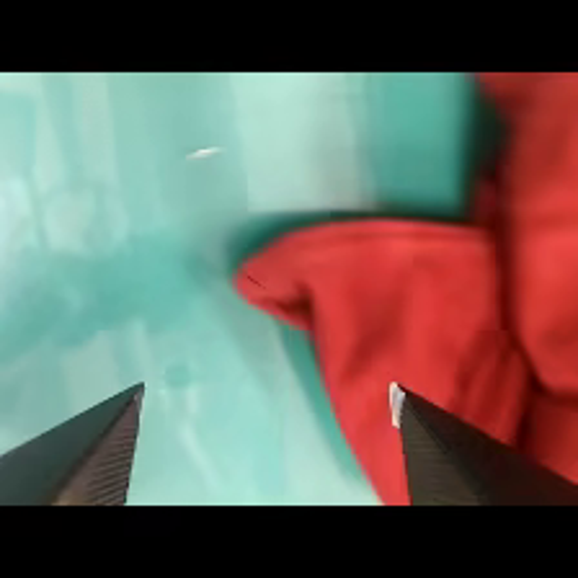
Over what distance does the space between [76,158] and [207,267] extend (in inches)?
2.22

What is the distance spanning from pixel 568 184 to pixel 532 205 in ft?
0.049

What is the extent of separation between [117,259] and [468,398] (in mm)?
162

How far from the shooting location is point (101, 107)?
0.190 metres

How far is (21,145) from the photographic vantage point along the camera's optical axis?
184 millimetres

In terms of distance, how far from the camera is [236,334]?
227mm

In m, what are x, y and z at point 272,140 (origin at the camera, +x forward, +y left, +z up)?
(0.214, -0.001, 0.055)

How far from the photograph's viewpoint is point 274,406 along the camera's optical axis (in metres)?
0.240

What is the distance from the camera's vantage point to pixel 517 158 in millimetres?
243

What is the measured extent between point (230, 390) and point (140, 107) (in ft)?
0.343

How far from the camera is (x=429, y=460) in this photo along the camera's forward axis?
0.315 feet

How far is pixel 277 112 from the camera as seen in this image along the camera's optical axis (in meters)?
0.212

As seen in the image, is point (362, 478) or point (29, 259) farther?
point (362, 478)

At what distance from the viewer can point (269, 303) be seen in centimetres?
22.5

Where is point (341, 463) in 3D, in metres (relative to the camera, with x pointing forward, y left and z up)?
(0.259, -0.030, -0.069)

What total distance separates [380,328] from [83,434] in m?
0.170

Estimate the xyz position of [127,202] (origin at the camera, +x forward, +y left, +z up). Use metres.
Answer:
(0.200, 0.046, 0.031)

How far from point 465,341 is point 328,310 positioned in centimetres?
7.0

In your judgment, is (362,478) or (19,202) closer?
(19,202)

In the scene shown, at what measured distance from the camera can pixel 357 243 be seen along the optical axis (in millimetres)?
232
